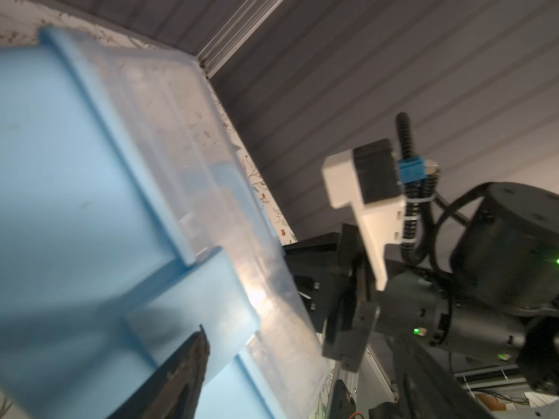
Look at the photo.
Operator: How far back from the lens is the blue latch at (199, 301)? Give it in inches.
Robot: 4.3 inches
Operator: At what distance from the camera does the spot at pixel (303, 43) appear? Give it in inches.
Robot: 20.9 inches
Operator: distance camera the spot at pixel (500, 145)
Give it in inches.
Robot: 17.0 inches
Operator: Looking at this photo, what's the depth of the spot at pixel (242, 287)? Give it in inches.
Robot: 5.0 inches
Operator: From this vantage point, how far off is the spot at pixel (515, 235)? Give it in inches.
Robot: 4.7 inches
Operator: depth of the spot at pixel (545, 74)
Give it in inches.
Robot: 15.1 inches
Operator: How far is the blue latch at (199, 301) from the spot at pixel (242, 287)? Give it in inches.
Robot: 1.0 inches
Operator: Depth reading at the spot at pixel (94, 253)? Give it in inches.
Robot: 3.7 inches
